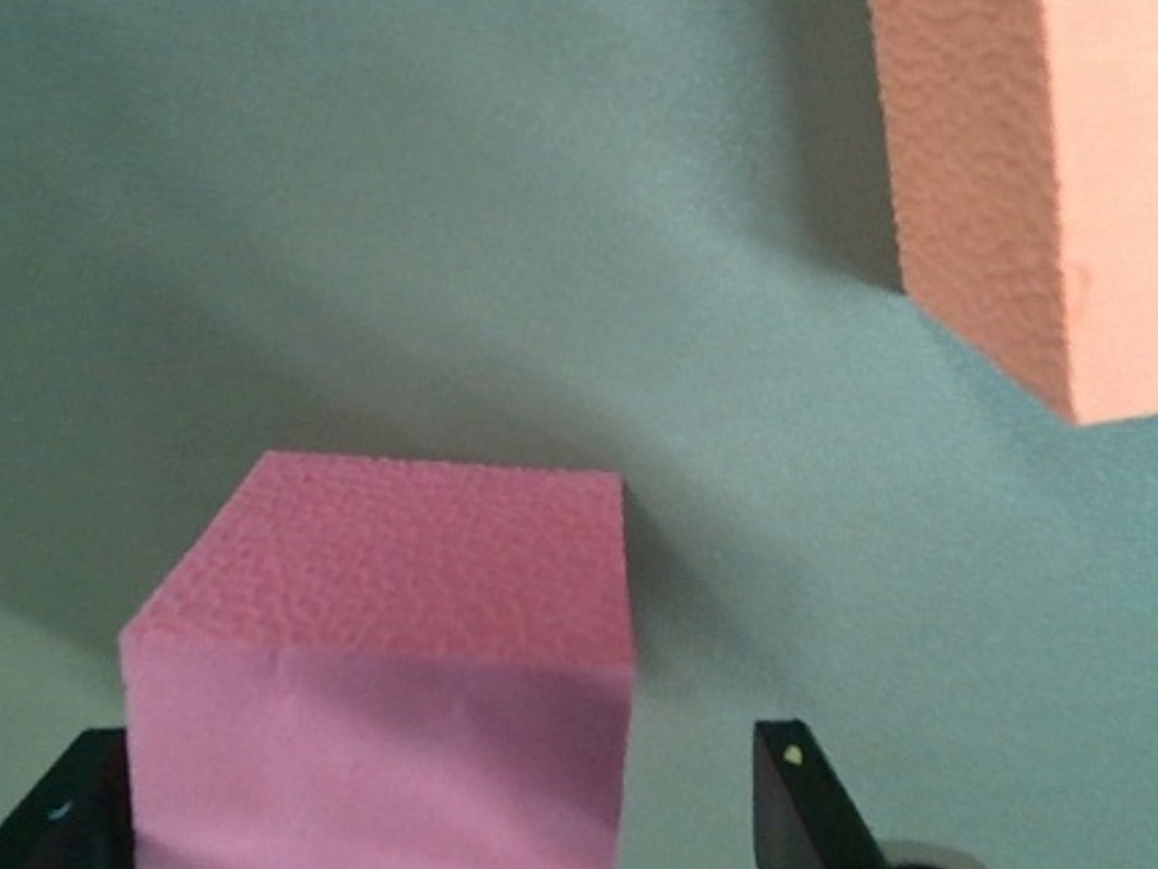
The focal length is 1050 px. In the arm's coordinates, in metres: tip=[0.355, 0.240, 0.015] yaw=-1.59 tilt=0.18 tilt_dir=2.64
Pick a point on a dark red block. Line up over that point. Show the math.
Dark red block: pixel (390, 746)
Going straight down, the gripper lands at: (447, 737)
Error right in the picture ≈ 0.000 m
Error up in the picture ≈ 0.027 m
Picture right, in the arm's axes = (cos(yaw), sin(yaw)) = (cos(-1.59), sin(-1.59)) = (-0.019, -1.000)
Picture up, in the arm's axes = (-sin(yaw), cos(yaw)) = (1.000, -0.019)
Move = error right · picture right + error up · picture up = 0.000 · (-0.019, -1.000) + 0.027 · (1.000, -0.019) = (0.027, -0.001) m
Goal = tip + move = (0.355, 0.240) + (0.027, -0.001) = (0.382, 0.239) m
Distance to move = √(0.027² + (-0.001)²) = 0.027 m
Already lined up (within 0.02 m)? 0.027 ≥ 0.02, so no
